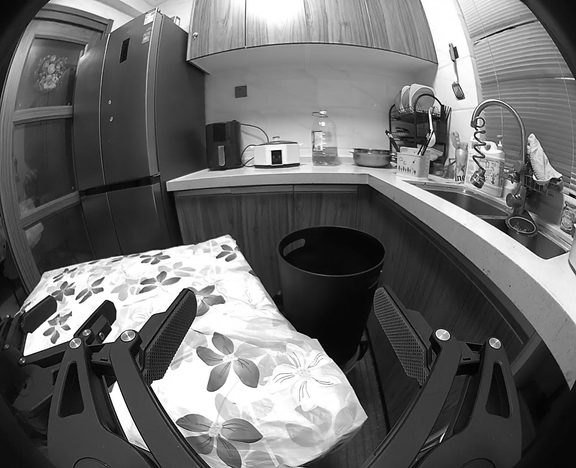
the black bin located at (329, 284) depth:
34.4 cm
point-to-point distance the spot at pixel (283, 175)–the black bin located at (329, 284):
67.7 cm
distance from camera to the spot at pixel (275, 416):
18.8 cm
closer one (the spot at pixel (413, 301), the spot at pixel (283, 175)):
the spot at pixel (413, 301)
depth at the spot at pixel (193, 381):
22.6 cm
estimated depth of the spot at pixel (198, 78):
114.0 cm
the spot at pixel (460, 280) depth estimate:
31.5 cm
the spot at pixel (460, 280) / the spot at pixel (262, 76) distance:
155.3 cm
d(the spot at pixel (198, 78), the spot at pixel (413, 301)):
166.1 cm
